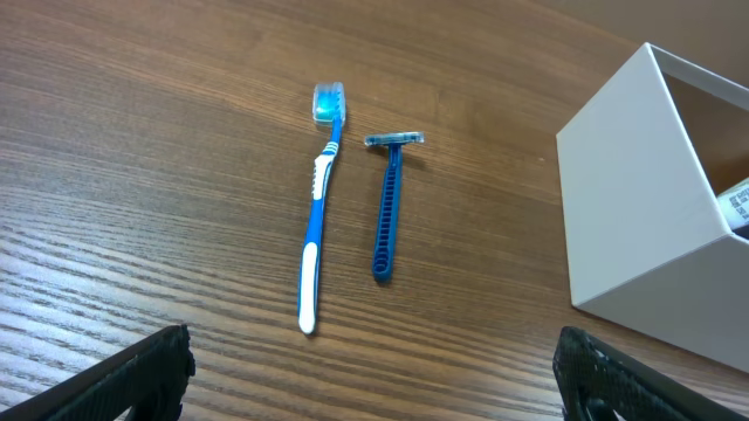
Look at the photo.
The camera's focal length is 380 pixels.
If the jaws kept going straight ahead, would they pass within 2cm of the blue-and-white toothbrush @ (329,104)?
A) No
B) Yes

A

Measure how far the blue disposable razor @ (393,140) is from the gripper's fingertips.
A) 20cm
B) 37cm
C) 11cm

A

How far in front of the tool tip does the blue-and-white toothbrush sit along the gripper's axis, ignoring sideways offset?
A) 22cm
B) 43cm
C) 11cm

A

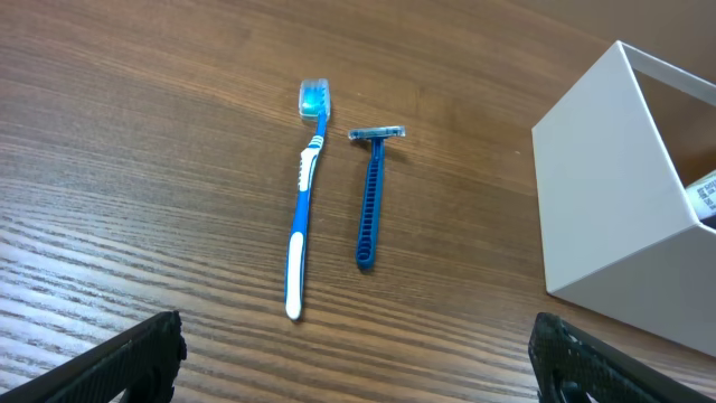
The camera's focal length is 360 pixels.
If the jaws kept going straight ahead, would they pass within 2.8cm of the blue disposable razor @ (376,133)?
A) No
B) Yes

B

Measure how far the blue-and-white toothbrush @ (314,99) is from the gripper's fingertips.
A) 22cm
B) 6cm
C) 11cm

A

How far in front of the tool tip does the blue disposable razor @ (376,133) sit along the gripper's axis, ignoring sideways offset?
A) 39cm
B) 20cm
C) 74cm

B

